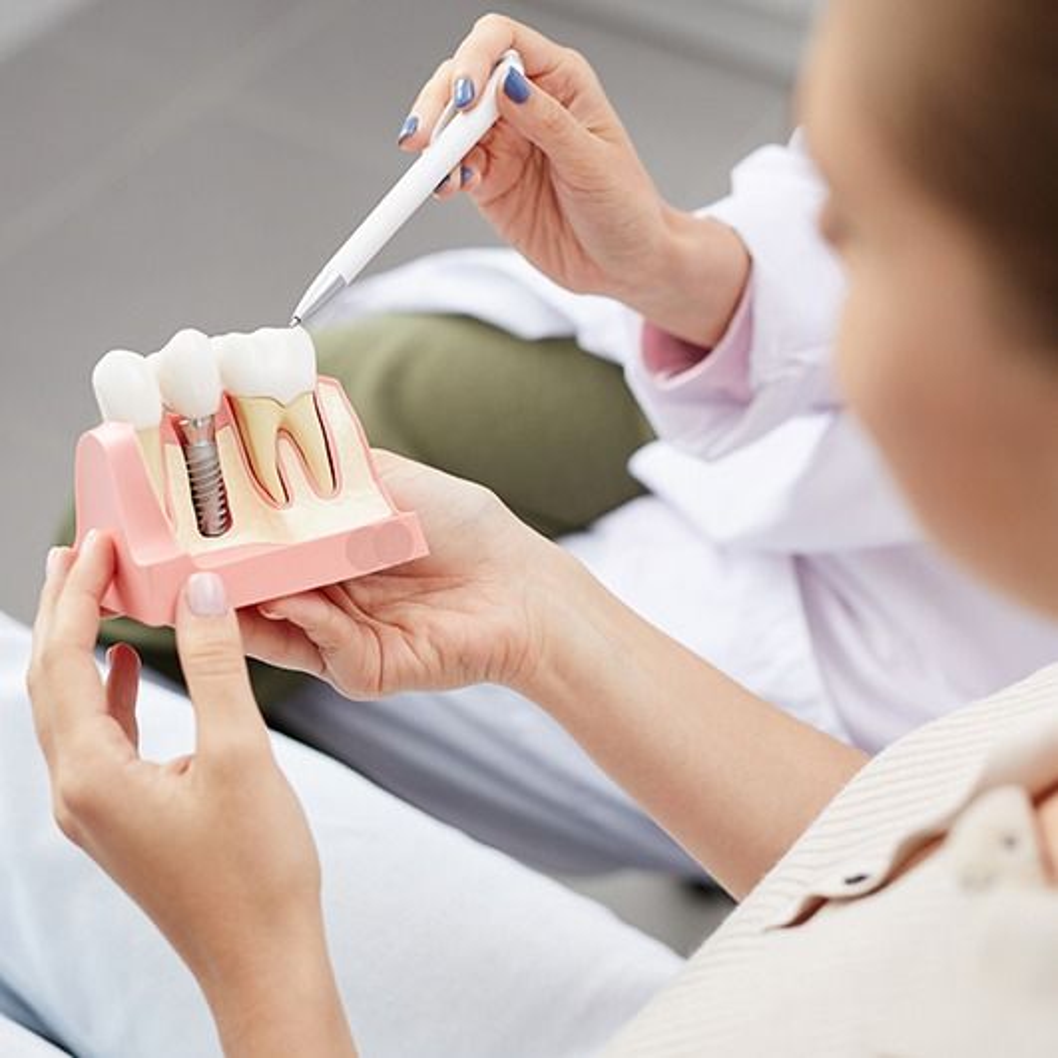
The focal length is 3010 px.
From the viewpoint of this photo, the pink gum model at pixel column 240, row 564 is 101.9 cm away.
